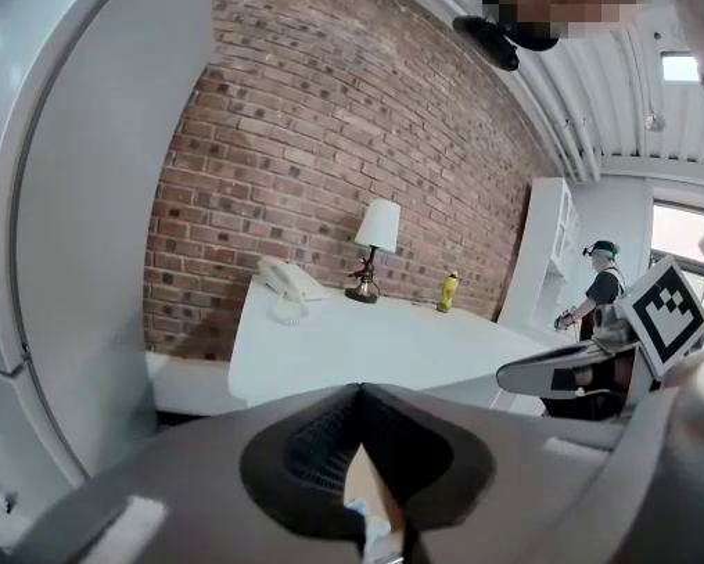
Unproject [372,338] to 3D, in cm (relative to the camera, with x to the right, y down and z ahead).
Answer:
(4.6, 13.1, 47.1)

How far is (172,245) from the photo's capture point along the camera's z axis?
0.616 metres

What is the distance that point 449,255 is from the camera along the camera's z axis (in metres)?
1.176

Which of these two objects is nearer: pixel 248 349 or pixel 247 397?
pixel 247 397

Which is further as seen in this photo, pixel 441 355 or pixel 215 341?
pixel 215 341

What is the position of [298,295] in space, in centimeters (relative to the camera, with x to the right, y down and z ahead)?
(-14.3, 3.7, 55.4)

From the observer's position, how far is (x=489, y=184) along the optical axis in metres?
1.200

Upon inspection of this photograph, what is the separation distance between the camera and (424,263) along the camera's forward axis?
1.104 metres

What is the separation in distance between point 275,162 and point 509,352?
1.078m

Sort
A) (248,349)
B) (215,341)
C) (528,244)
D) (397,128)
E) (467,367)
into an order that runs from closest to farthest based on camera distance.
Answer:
(248,349) < (467,367) < (215,341) < (397,128) < (528,244)

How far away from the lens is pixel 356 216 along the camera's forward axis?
0.877 m

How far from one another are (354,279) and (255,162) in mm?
614

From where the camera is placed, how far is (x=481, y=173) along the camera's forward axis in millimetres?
1143

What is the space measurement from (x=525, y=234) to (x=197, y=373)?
233.0cm

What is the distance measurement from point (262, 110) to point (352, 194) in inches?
18.96

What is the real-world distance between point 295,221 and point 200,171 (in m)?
0.391

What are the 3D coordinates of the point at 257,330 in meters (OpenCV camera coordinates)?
(-0.172, 0.087, 0.359)

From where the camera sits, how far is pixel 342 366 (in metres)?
0.327

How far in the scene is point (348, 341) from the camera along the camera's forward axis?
0.426 meters

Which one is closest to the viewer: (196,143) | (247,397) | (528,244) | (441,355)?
(247,397)

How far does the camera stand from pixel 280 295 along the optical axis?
22.60 inches

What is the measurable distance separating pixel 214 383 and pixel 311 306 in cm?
61.5

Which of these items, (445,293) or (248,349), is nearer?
(248,349)
